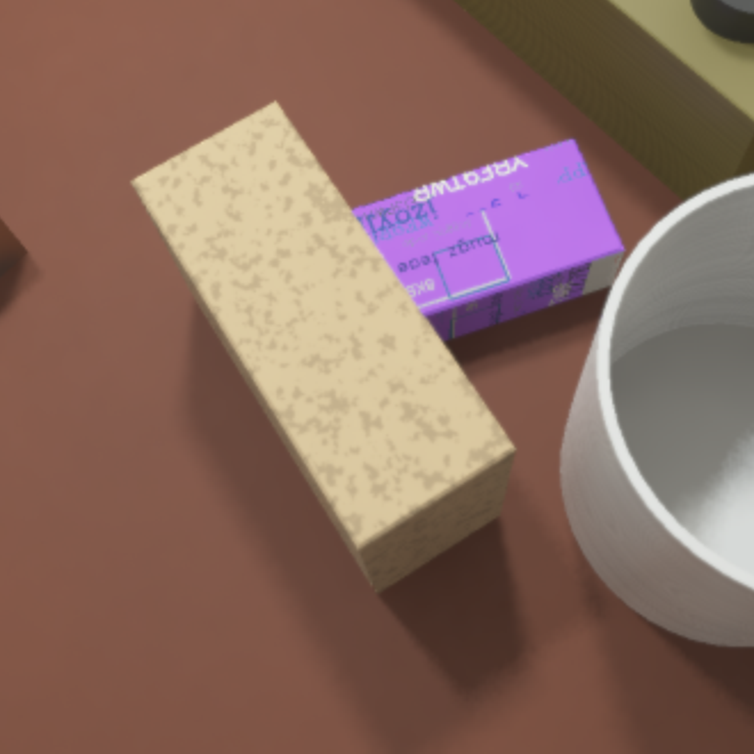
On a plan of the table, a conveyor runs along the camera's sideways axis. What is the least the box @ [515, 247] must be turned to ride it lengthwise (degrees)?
18°
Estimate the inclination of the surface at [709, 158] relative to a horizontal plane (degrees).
90°
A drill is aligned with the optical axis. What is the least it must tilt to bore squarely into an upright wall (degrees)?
72°
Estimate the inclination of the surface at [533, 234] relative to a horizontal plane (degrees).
0°
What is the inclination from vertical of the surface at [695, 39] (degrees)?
89°
